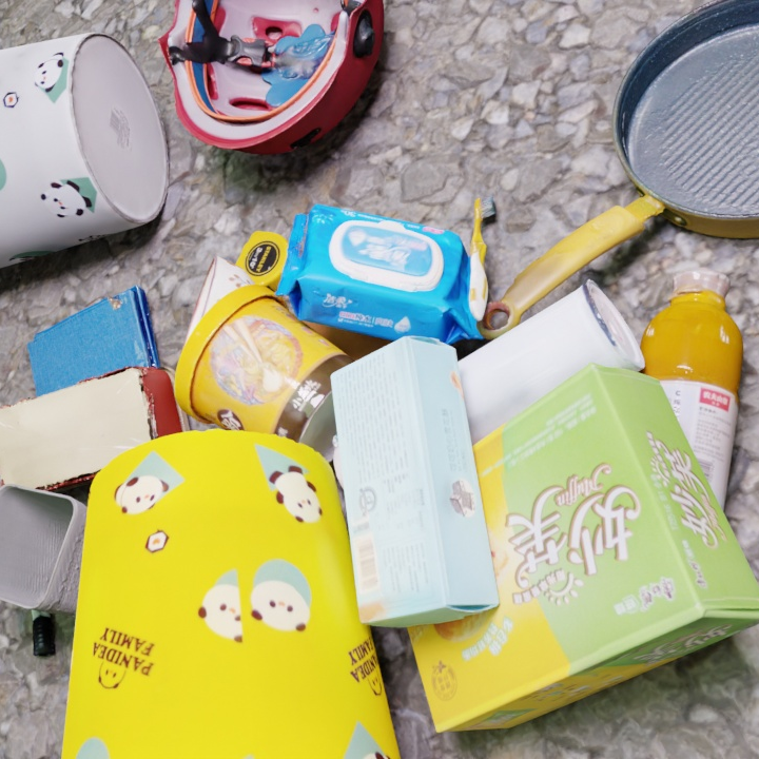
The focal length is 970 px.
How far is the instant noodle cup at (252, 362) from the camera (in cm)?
74.3
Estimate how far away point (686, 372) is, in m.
0.603
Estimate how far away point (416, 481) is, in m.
0.592
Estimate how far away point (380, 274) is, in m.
0.703
